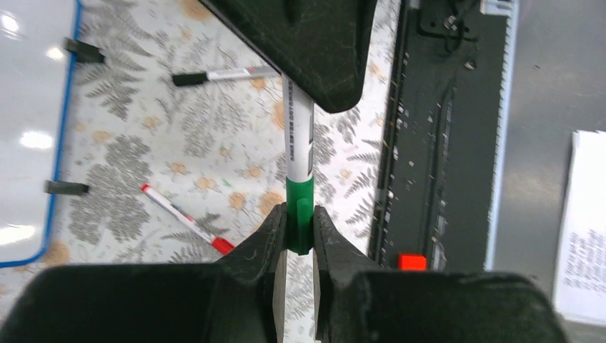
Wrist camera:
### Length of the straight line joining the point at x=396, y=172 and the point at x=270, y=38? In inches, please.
12.0 in

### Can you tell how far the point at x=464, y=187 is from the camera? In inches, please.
13.9 in

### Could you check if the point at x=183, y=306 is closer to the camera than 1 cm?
No

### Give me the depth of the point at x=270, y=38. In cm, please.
7.5 cm

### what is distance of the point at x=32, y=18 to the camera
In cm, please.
30.5 cm

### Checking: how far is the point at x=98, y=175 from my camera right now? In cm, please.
34.7 cm

